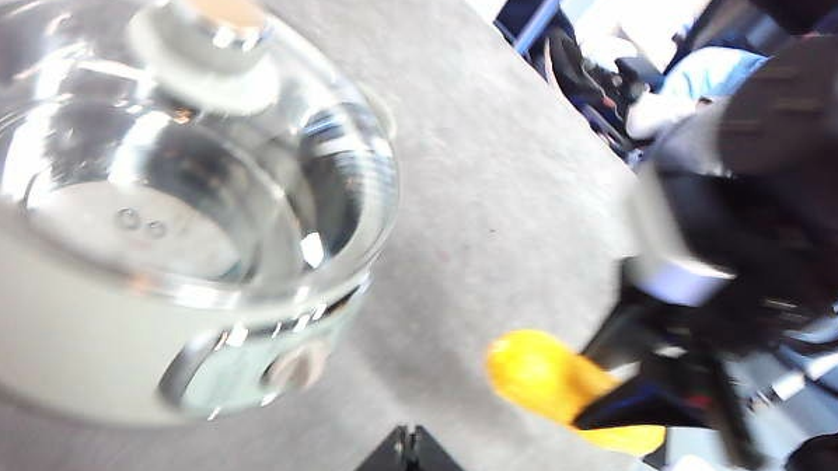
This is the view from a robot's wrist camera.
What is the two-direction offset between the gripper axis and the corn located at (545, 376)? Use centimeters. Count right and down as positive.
+7.9, +8.7

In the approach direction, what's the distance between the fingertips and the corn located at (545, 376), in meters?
0.215

